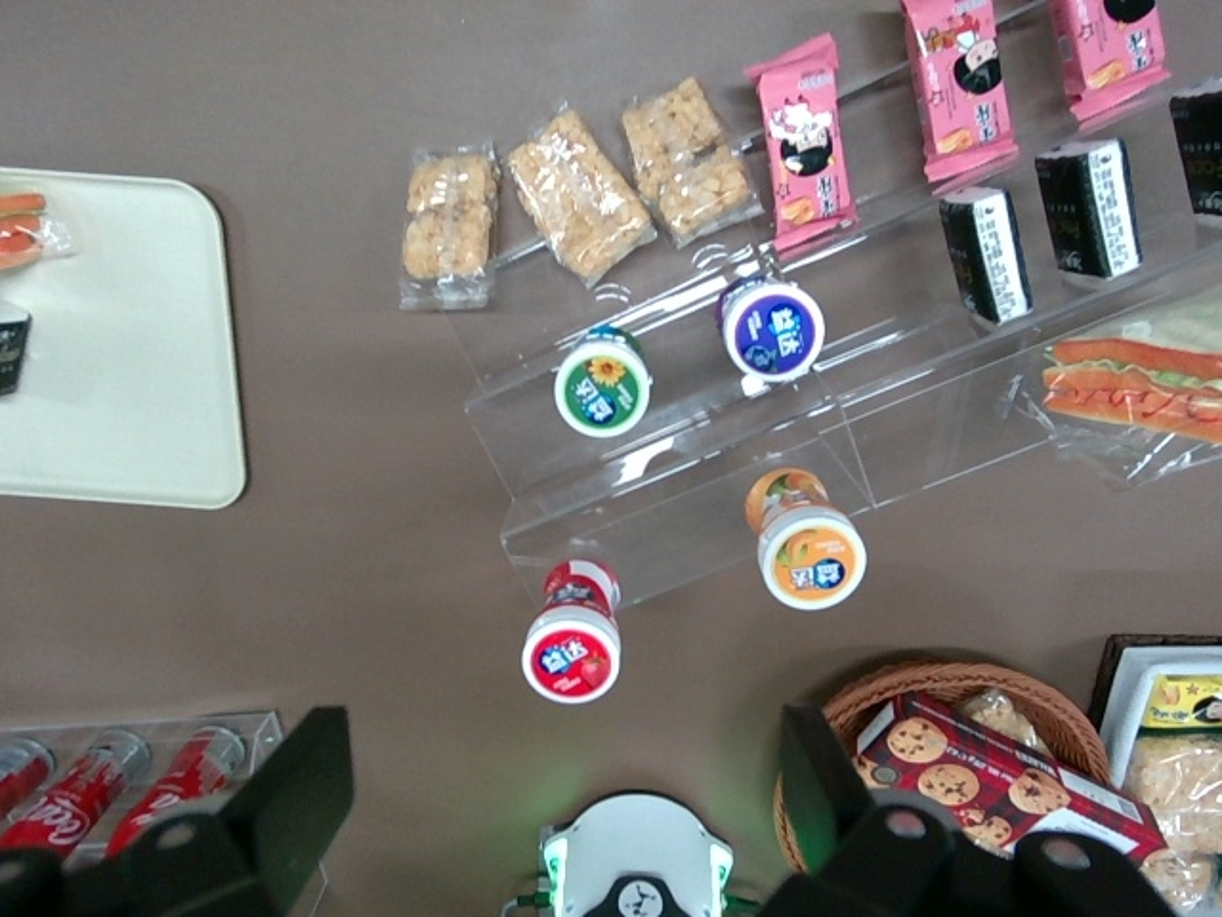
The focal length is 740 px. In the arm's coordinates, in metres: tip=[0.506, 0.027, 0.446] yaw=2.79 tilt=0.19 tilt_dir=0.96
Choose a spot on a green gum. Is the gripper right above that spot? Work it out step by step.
Green gum: pixel (602, 388)
Going straight down, the gripper lands at: (627, 399)
Gap right in the image ~ -0.015 m
Gap up in the image ~ 0.006 m
Image right, in the arm's axes = (cos(yaw), sin(yaw)) = (cos(2.79), sin(2.79)) = (-0.939, 0.344)
Image up, in the arm's axes = (-sin(yaw), cos(yaw)) = (-0.344, -0.939)
Move = gap right * image right + gap up * image up = -0.015 * (-0.939, 0.344) + 0.006 * (-0.344, -0.939) = (0.012, -0.011) m
Goal = tip + move = (0.506, 0.027) + (0.012, -0.011) = (0.518, 0.016) m
Length of the move = sqrt(0.012**2 + (-0.011)**2) = 0.016 m
Lined up (within 0.02 m)? 0.016 < 0.02, so yes
